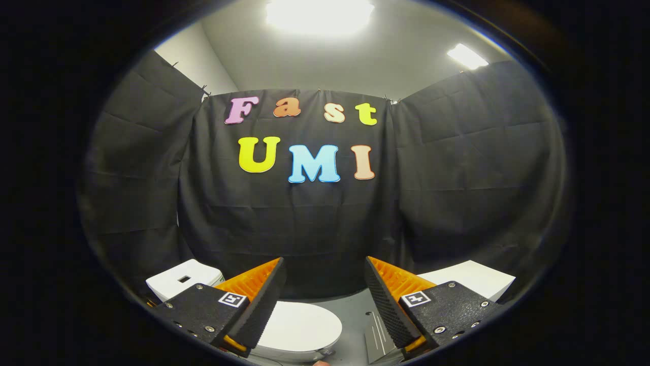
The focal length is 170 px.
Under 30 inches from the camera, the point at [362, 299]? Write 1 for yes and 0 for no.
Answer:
0
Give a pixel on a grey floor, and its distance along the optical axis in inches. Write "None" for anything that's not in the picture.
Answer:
[355, 309], 35.3 inches
